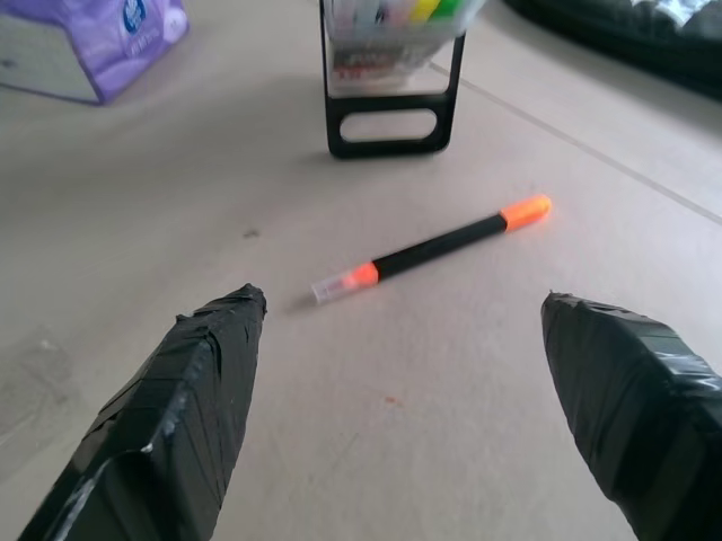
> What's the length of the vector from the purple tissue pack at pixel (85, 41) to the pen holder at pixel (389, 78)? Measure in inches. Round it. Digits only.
7
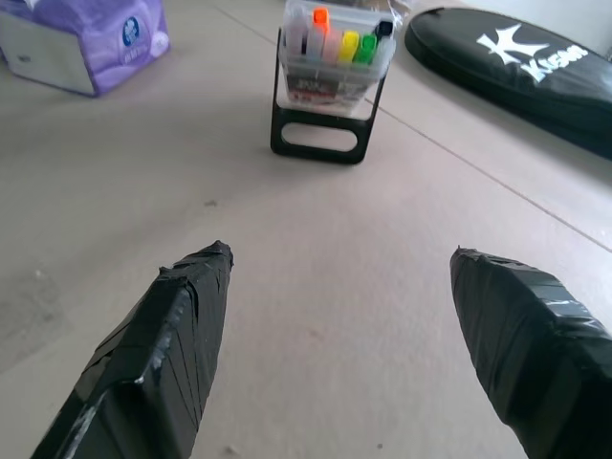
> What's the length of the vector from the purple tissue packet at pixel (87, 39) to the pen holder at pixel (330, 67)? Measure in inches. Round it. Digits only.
7
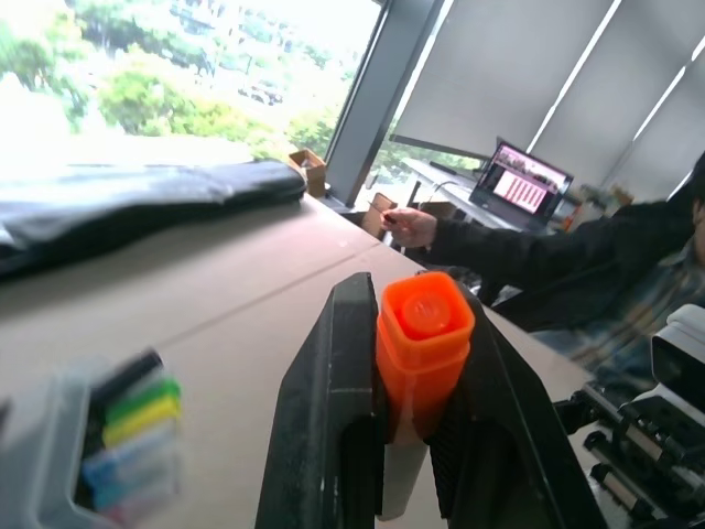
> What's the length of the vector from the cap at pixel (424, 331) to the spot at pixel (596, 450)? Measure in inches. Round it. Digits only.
8
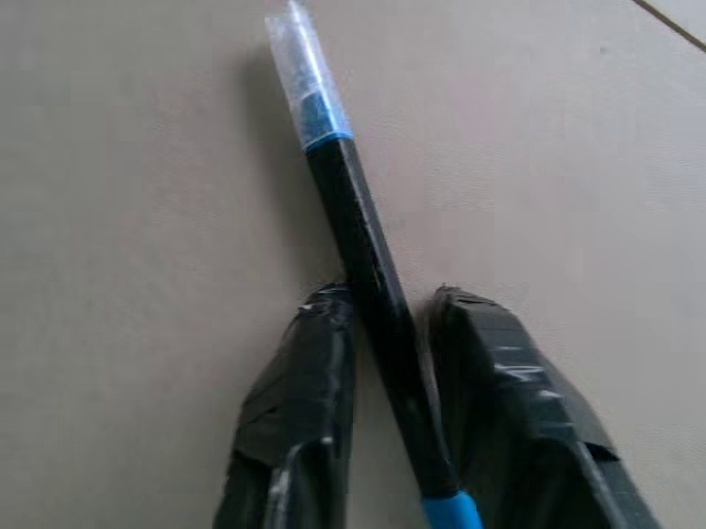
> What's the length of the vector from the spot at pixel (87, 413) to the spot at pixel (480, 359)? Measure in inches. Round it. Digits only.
3
